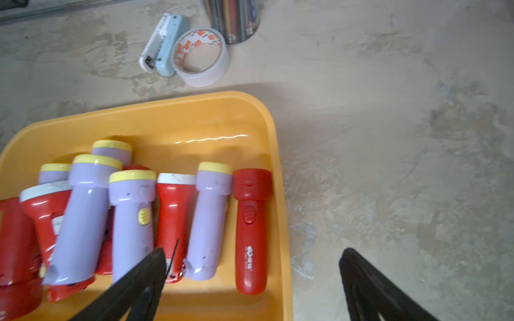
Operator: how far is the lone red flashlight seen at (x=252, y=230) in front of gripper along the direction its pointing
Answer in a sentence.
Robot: Depth-wise, along the approach, the lone red flashlight seen at (x=252, y=230) lies in front of the fingers by 7.9 cm.
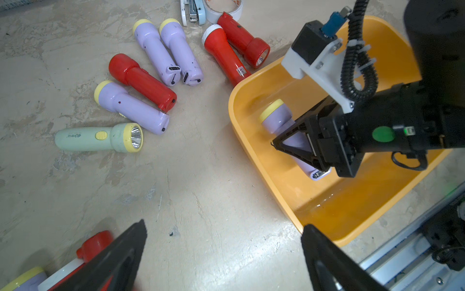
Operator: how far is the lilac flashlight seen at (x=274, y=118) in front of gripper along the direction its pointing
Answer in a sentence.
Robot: Depth-wise, along the approach, the lilac flashlight seen at (x=274, y=118) lies in front of the fingers by 17.6 cm.
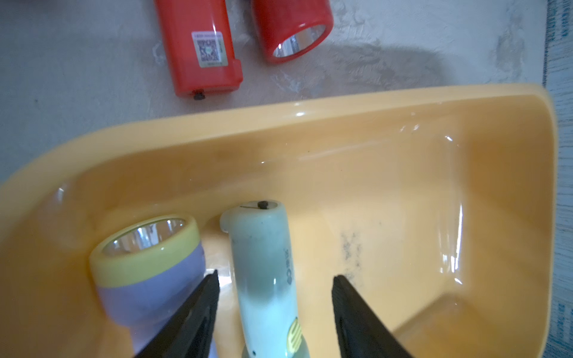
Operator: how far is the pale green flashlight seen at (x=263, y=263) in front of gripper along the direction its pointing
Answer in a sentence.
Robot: Depth-wise, along the approach, the pale green flashlight seen at (x=263, y=263) lies in front of the fingers by 1.2 cm.
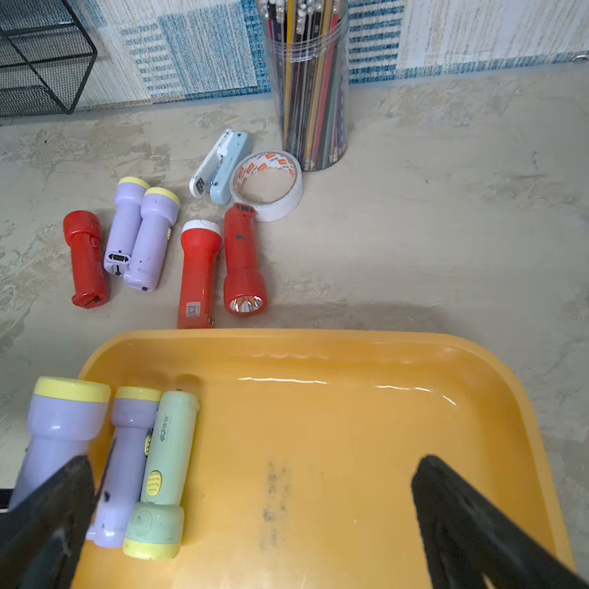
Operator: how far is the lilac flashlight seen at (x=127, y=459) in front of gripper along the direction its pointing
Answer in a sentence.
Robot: Depth-wise, along the approach, the lilac flashlight seen at (x=127, y=459) lies in front of the fingers by 14.1 cm.
